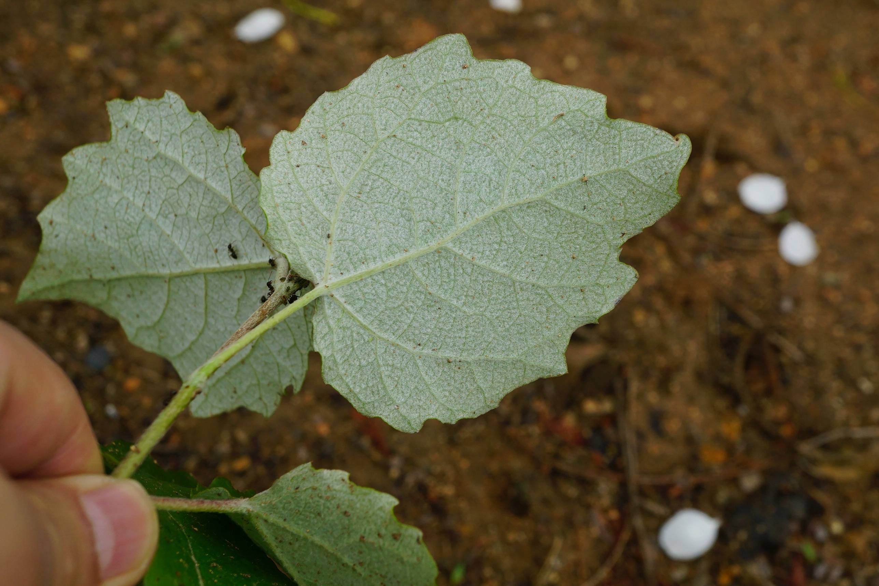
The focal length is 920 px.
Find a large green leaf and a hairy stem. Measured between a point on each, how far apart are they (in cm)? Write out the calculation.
Large green leaf: at (461, 225), depth ≈ 17.6 cm
Hairy stem: at (199, 384), depth ≈ 16.5 cm
Difference across the image ≈ 5.5 cm
Depth difference = 17.6 - 16.5 = 1.1 cm
Total distance = sqrt(difference across the image^2 + depth difference^2) = sqrt(5.5^2 + 1.1^2) = 5.6 cm
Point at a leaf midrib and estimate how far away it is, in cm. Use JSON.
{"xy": [469, 226], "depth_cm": 17.5}
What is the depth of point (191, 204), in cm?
19.5
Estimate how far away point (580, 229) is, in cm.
17.2
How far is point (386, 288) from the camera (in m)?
0.179
